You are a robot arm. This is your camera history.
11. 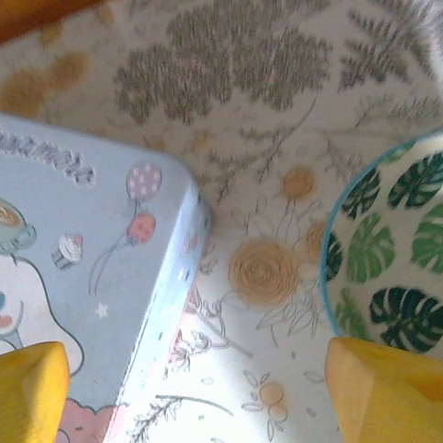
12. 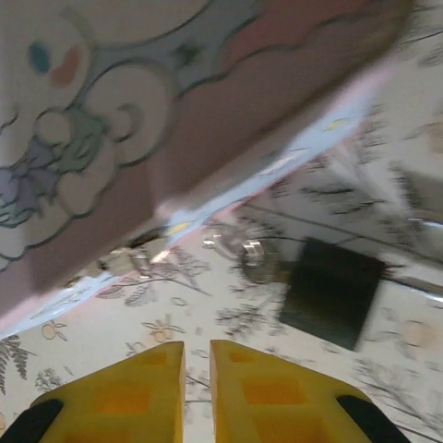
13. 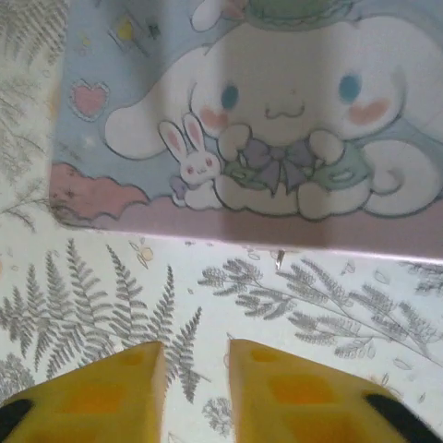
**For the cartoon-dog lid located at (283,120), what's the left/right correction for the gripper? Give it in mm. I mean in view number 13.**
Right 25 mm.

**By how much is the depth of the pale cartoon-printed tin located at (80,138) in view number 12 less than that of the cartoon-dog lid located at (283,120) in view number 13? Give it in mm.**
28 mm.

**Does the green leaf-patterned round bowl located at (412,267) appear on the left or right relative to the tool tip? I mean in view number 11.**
Right.

